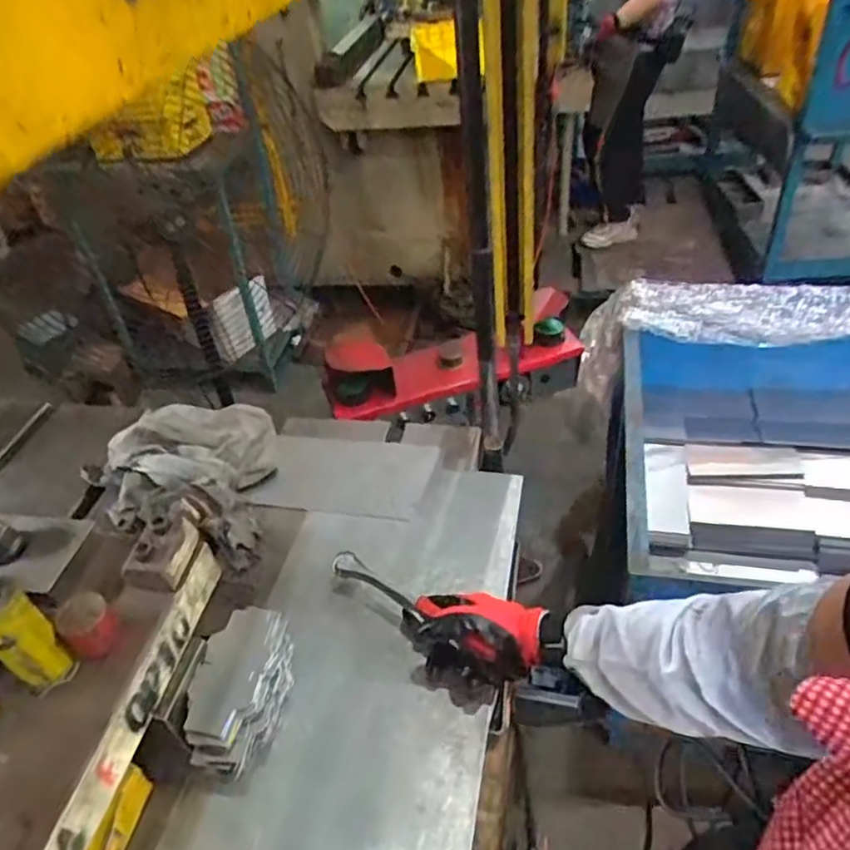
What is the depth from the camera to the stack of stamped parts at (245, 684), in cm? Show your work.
Opposite edges: (274, 611), (210, 772)
Physical span across the view ≈ 16.0 cm
Apparent span = √((274 - 210)² + (772 - 611)²) = 173 px
Focal length ≈ 650 px
Distance from the camera = focal length · physical span / apparent span = 650 · 16.0 / 173 = 60.1 cm
